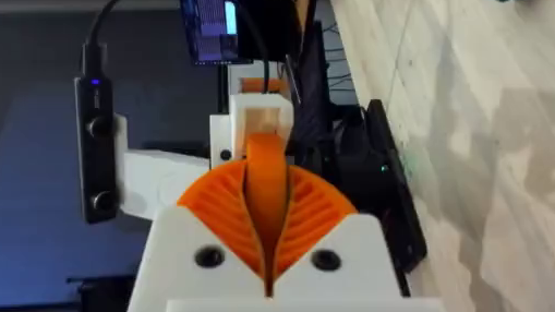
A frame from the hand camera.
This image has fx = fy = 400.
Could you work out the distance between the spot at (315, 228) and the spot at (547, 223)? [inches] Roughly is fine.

8

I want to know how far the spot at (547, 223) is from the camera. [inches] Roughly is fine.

9

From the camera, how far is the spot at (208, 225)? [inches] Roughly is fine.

4

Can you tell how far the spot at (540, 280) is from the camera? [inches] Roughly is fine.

10

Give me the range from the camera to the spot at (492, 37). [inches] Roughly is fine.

11

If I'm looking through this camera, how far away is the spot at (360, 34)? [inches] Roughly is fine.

22

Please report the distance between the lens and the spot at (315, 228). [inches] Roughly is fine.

4

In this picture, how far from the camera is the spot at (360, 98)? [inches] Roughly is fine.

23

